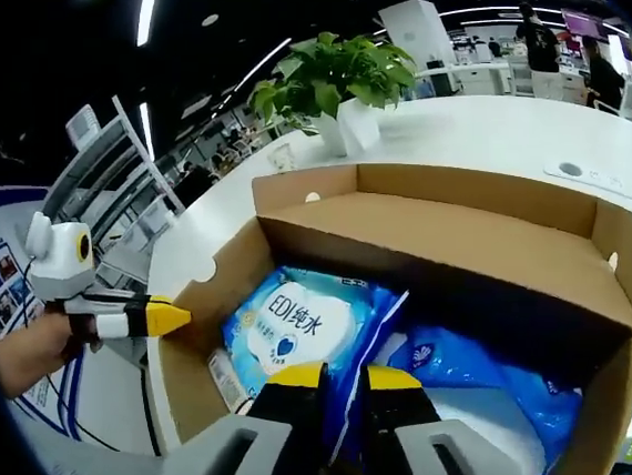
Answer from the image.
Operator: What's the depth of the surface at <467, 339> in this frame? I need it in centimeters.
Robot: 8.5 cm
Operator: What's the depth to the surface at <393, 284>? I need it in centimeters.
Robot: 12.2 cm
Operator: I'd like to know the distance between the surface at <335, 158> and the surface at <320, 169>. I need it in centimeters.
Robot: 31.1 cm
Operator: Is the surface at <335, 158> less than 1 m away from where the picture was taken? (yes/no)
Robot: yes
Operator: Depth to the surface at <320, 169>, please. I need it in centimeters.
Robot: 27.7 cm
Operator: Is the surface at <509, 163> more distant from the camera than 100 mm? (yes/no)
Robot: yes
